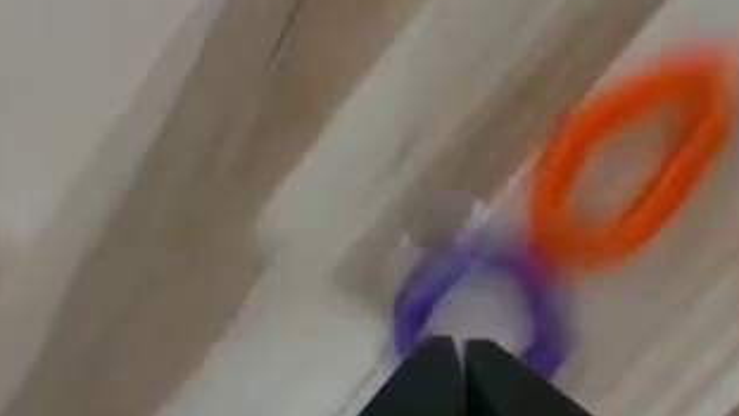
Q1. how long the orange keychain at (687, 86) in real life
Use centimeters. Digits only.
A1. 6.4

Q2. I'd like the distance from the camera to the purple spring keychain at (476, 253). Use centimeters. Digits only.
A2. 19.4

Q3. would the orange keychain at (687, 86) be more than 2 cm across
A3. Yep

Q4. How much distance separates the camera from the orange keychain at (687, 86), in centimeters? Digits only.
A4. 17.8

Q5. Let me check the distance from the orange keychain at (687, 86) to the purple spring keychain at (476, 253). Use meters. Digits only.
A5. 0.063

